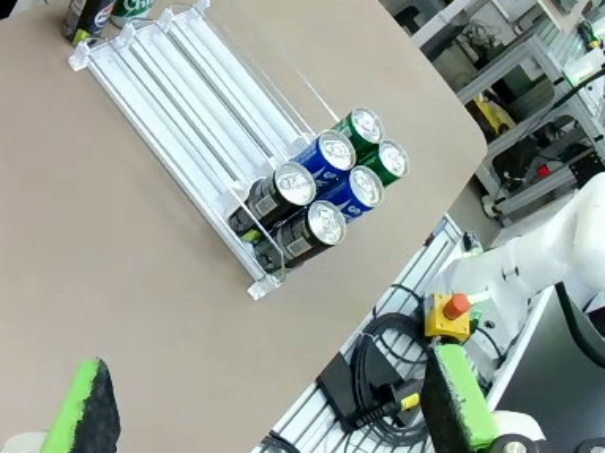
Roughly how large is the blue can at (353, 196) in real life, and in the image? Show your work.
Actual size ~ 5.7 cm
Endpoints: (339, 209), (376, 177)
Size in the image = sqrt((376 - 339)**2 + (209 - 177)**2) = 49 px
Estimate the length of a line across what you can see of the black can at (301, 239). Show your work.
Actual size ~ 4.7 cm
Endpoints: (289, 220), (311, 256)
Size in the image = sqrt((311 - 289)**2 + (256 - 220)**2) = 42 px
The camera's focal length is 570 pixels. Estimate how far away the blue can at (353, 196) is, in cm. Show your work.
Distance = focal length * actual size / size in the image = 570 * 5.7 / 49 = 66.3 cm
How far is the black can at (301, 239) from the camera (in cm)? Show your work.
Distance = focal length * actual size / size in the image = 570 * 4.7 / 42 = 63.8 cm
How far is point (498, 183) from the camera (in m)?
2.492
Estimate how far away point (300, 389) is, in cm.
66.0
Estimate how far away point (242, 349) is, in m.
0.645
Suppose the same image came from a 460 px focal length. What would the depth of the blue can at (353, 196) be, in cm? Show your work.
Distance = focal length * actual size / size in the image = 460 * 5.7 / 49 = 53.5 cm
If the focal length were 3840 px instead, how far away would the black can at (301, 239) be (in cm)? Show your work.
Distance = focal length * actual size / size in the image = 3840 * 4.7 / 42 = 429.7 cm
